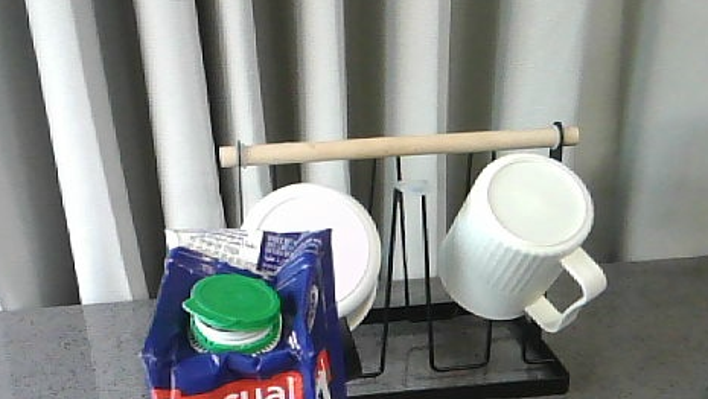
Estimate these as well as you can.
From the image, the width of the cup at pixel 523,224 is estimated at 9.9 centimetres.
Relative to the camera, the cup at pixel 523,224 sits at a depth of 44.9 centimetres.
